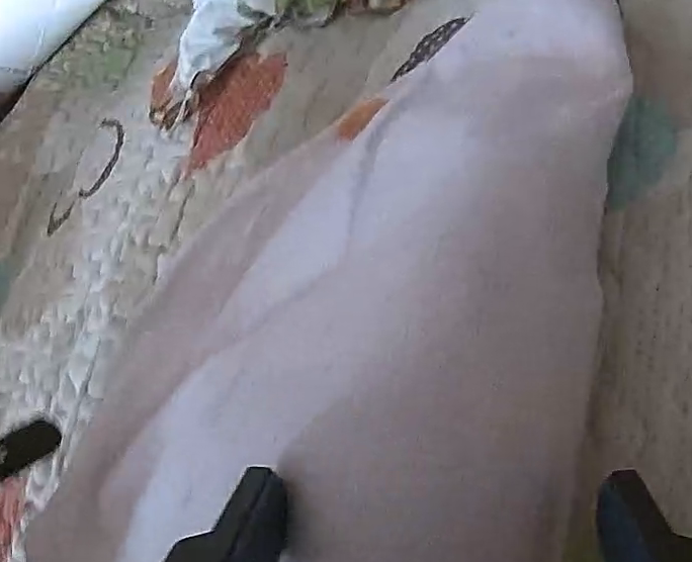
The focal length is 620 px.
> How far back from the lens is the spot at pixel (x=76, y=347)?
Roughly 14.2in.
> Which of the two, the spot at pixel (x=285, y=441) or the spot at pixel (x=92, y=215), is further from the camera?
The more distant is the spot at pixel (x=92, y=215).
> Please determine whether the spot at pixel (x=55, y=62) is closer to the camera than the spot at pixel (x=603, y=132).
no
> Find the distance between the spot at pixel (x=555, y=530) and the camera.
Its depth is about 4.7in.
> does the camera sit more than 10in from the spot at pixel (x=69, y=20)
yes
